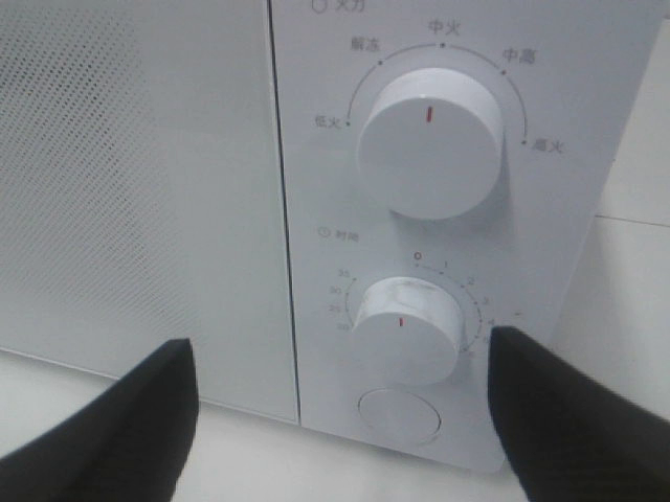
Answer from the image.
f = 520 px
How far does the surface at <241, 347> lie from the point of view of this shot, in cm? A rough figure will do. 23 cm
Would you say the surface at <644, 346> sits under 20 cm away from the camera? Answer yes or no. no
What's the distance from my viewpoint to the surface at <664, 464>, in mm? 65 mm
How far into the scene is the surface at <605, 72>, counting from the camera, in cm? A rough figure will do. 13 cm
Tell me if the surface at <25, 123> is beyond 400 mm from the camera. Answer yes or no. no
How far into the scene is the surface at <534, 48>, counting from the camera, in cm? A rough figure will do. 13 cm
